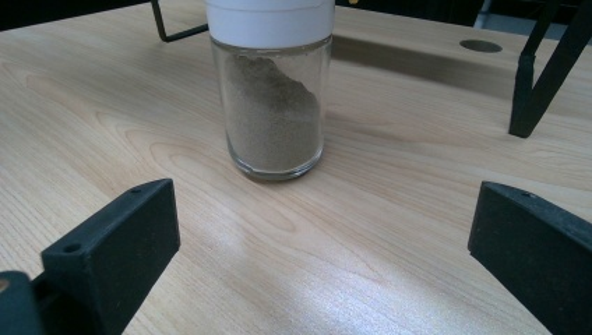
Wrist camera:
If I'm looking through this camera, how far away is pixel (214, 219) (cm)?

15.1cm

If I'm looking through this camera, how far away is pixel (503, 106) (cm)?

24.7cm

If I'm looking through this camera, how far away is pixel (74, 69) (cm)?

28.7cm

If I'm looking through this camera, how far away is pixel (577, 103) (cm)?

25.2cm

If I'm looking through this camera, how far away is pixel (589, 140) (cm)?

21.1cm

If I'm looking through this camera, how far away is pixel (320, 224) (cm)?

15.0cm

